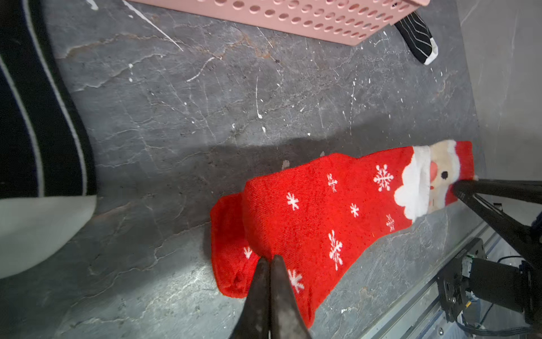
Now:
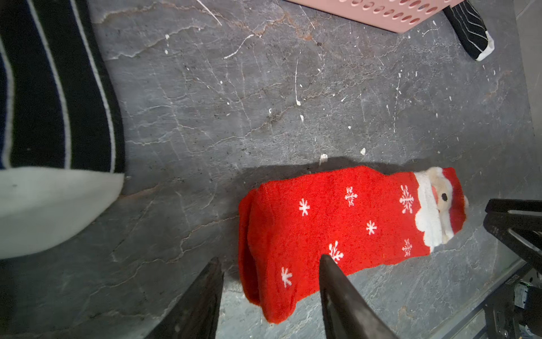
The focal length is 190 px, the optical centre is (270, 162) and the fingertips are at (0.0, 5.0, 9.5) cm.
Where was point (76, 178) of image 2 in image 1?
[50, 204]
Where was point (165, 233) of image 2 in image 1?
[139, 244]
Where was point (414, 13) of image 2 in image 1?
[360, 30]
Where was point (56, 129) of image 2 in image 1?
[27, 161]
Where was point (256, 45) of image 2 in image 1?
[217, 66]
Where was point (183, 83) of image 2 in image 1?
[148, 107]
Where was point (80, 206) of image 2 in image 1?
[55, 229]
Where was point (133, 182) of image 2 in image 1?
[106, 201]
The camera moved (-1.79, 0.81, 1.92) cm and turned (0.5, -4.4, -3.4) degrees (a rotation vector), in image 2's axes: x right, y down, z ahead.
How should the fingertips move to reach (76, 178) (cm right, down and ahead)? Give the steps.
Same point in image 1: (50, 204)
Lens distortion: small, but non-square pixels can throw off triangulation
Estimated depth ≈ 8.9 cm
Right of the camera = (x − centre x) × depth ÷ focal length = (76 − 270) × 8.9 ÷ 190 = -9.1 cm
Down from the camera = (y − centre y) × depth ÷ focal length = (178 − 162) × 8.9 ÷ 190 = 0.7 cm
From the fingertips = (right, down, depth) − fingertips = (-9.1, 0.7, 8.9) − (0.0, 5.0, 9.5) = (-9.1, -4.3, -0.6) cm
Between the fingers? no
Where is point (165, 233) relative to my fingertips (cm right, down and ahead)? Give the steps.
Same point in image 1: (139, 244)
Lens distortion: small
Without the rotation = (139, 244) rotated by (-0.5, 4.4, 3.4) degrees = (155, 235)
Shift in x = 155 − 165 = -10 px
Pixels from centre = 155 − 270 = -115 px
Depth = (focal length × move right − pixels from centre × move ahead) ÷ shift = (190 × (-1.79) − (-115) × 1.92) ÷ (-10) = (-340.1 − (-220.8)) ÷ (-10) = -119.3 ÷ (-10) = 11.9 cm
Right of the camera ≈ -6.6 cm
Down from the camera ≈ 4.2 cm
From the fingertips = (right, down, depth) − fingertips = (-6.6, 4.2, 11.9) − (0.0, 5.0, 9.5) = (-6.6, -0.8, 2.4) cm
Between the fingers? no
